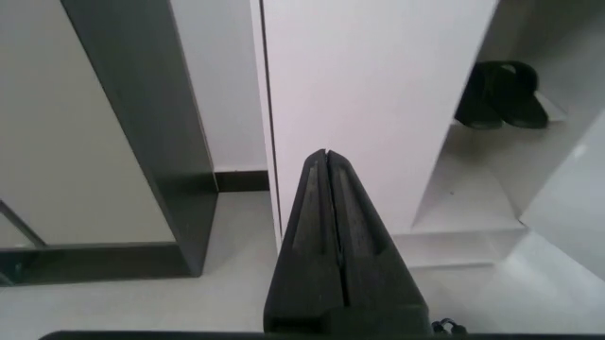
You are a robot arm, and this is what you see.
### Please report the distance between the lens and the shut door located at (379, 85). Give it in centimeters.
The depth is 38.9 centimeters.

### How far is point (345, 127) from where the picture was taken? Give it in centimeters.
Maybe 42.8 centimeters.

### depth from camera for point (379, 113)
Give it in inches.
Close to 16.4 inches.

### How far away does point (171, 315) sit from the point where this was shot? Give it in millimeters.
It's roughly 627 millimeters from the lens.

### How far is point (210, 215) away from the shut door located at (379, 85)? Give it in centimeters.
Roughly 55.9 centimeters.

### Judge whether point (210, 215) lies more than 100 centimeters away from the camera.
no

